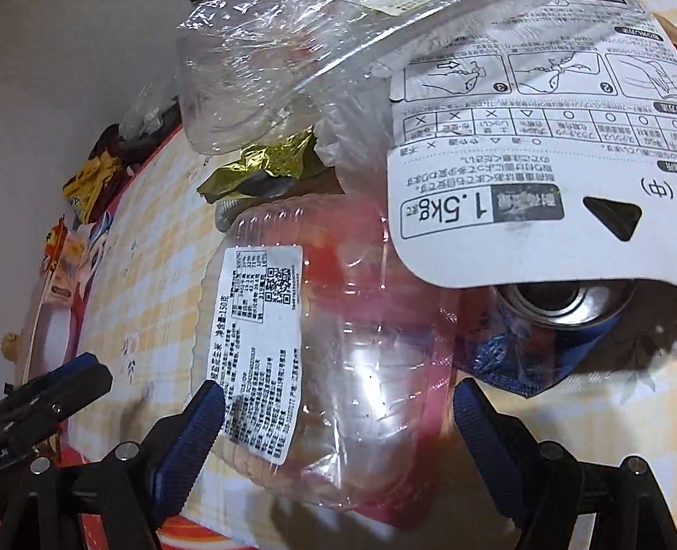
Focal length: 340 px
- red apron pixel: Not found.
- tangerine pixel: No tangerine in this image.
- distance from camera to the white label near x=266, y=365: 12 cm.
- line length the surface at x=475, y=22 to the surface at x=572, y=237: 7 cm.
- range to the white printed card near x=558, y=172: 6 cm.
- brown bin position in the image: No brown bin visible.
